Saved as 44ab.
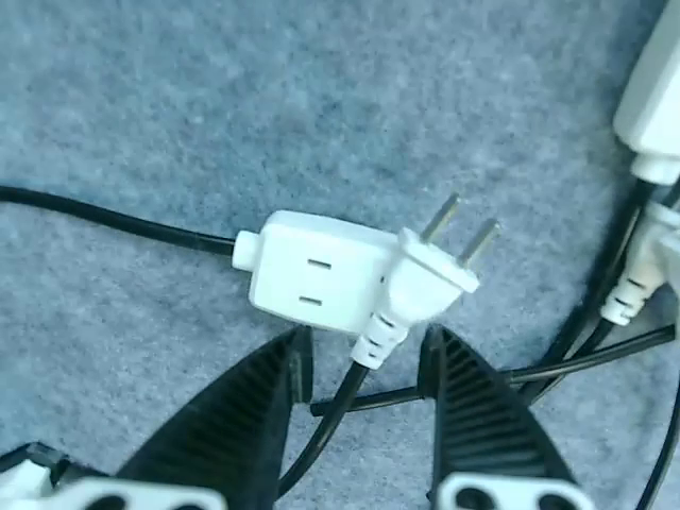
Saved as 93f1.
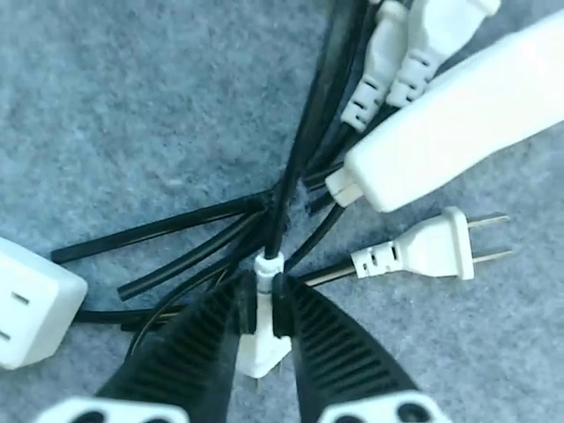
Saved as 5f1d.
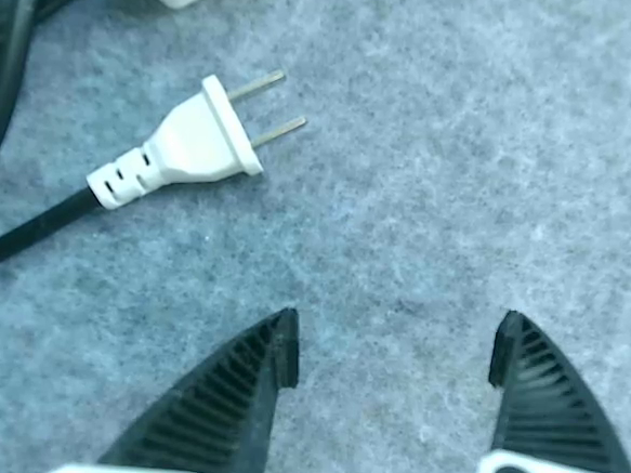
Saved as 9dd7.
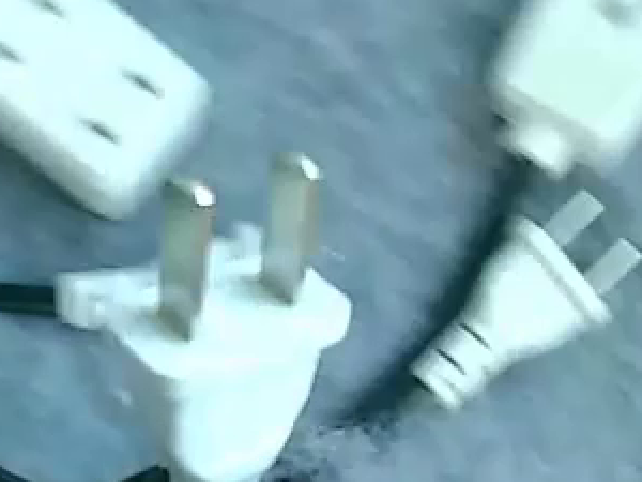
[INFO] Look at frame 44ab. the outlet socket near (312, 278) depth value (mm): 136
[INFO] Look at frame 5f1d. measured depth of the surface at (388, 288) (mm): 126
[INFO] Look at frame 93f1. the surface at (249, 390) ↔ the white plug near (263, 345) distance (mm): 31
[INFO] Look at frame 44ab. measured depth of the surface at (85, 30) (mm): 132
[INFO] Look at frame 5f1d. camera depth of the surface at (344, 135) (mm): 126
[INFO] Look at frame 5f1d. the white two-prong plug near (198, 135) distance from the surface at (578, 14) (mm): 108
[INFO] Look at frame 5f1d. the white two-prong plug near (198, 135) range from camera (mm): 114
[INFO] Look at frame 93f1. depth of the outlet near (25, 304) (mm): 120
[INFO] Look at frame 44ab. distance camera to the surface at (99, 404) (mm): 181
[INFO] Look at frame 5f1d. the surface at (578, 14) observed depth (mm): 131
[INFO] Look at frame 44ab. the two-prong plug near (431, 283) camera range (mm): 127
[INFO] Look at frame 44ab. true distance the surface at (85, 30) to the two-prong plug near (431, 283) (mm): 118
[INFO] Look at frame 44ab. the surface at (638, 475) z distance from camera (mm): 186
